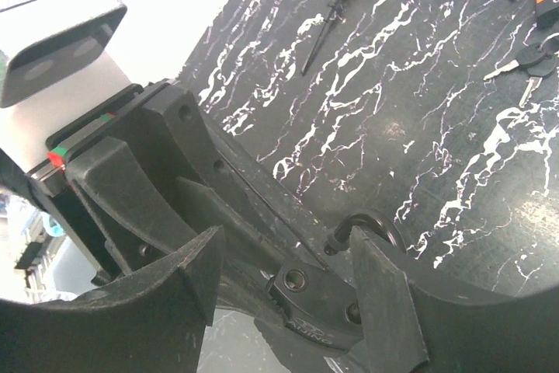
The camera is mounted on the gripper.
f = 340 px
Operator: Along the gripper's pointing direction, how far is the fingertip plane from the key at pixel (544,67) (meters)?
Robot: 0.199 meters more.
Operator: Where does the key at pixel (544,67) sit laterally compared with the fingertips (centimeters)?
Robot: About 24.4 centimeters to the right, I think.
